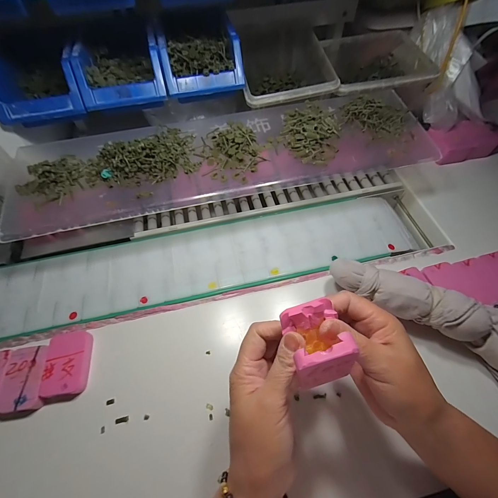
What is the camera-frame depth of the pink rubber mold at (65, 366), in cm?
33.3
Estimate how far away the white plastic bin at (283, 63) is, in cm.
51.9
